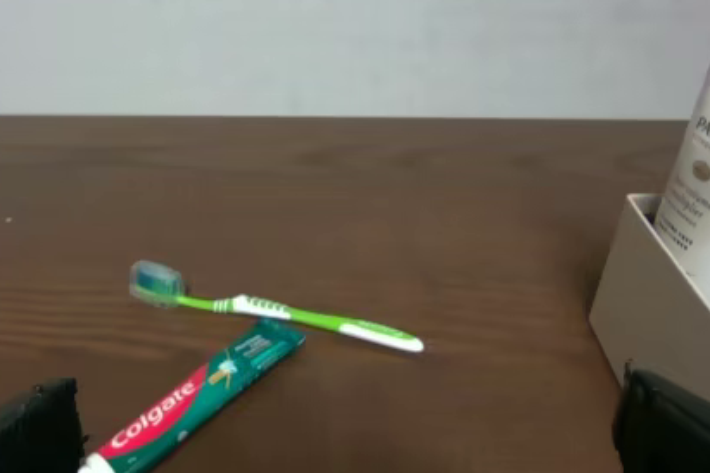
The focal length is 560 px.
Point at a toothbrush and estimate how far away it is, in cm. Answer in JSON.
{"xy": [154, 280], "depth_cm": 35.7}
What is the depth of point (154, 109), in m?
0.627
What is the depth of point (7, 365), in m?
0.322
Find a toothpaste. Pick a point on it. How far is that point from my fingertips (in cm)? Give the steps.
Where the fingertips would meet: pixel (332, 403), depth ≈ 9.5 cm
Toothpaste: pixel (132, 453), depth ≈ 25.3 cm
Ahead = object depth − fingertip depth = 25.3 − 9.5 = 15.8 cm
Right of the fingertips ≈ -9.3 cm
Down from the fingertips ≈ 7.9 cm
Total distance = √(ahead² + right² + down²) = √(15.8² + (-9.3)² + 7.9²) = 20.0 cm
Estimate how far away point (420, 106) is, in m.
0.612
